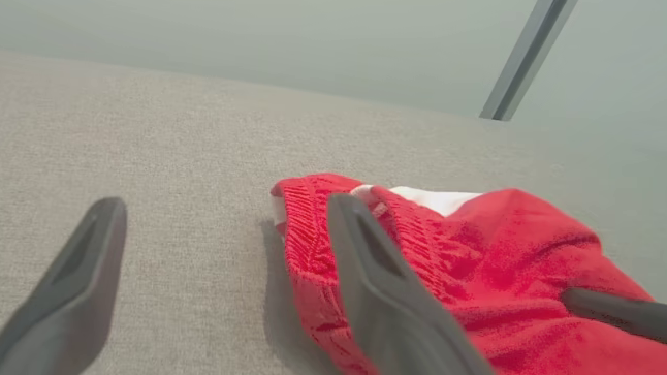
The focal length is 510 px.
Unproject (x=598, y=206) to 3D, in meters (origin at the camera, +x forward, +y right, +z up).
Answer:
(0.435, 0.198, -0.013)

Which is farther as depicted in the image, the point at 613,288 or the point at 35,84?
the point at 35,84

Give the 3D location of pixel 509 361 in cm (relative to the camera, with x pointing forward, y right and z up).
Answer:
(22.8, 6.9, -6.9)

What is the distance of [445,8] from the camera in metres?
0.774

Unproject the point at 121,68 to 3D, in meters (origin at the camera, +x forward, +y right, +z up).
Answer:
(0.422, -0.186, 0.104)

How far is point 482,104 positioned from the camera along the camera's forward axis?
0.898m

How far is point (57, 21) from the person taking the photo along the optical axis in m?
0.620

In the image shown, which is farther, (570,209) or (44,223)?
(570,209)

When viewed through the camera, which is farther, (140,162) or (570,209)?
(570,209)

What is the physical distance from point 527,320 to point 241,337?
12.2 cm

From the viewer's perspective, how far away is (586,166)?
19.90 inches

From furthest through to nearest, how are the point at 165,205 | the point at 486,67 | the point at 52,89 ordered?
1. the point at 486,67
2. the point at 52,89
3. the point at 165,205

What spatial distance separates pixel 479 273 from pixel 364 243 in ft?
0.630

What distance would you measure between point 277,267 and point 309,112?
0.199 meters

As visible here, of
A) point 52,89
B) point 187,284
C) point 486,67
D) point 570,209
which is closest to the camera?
point 187,284

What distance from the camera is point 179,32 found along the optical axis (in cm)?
68.1

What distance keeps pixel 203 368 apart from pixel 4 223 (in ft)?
0.403

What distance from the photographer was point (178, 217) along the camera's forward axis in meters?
0.270

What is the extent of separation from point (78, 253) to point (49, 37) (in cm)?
68.3

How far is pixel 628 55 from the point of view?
908 millimetres

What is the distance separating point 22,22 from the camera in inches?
23.90

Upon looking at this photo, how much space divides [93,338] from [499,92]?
891mm

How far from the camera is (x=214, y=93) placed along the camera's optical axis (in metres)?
0.420
